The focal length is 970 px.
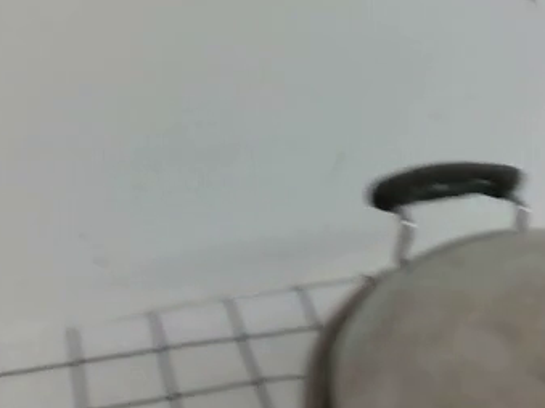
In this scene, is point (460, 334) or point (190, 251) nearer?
point (460, 334)

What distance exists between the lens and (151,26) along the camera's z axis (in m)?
0.489

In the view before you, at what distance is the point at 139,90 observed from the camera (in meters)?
0.506

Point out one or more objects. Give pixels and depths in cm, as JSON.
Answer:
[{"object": "lid", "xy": [470, 370], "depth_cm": 34.3}]

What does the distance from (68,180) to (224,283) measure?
0.417ft

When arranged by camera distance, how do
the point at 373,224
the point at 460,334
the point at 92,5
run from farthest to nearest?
1. the point at 373,224
2. the point at 92,5
3. the point at 460,334

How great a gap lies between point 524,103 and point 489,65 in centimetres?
4.7

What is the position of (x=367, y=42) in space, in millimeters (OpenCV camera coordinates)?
(54, -91, 544)

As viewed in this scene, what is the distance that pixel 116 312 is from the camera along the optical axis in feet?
1.894

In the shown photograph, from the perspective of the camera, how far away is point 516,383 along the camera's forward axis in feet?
1.092

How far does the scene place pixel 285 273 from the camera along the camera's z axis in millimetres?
614

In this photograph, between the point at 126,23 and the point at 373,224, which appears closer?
the point at 126,23

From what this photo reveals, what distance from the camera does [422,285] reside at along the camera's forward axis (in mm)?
401

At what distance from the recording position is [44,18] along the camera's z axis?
18.40 inches

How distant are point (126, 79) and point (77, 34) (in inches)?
1.39

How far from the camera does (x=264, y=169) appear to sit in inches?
22.21

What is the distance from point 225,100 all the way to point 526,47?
0.198m

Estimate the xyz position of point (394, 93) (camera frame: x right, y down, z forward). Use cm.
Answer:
(7.3, -6.5, 57.2)
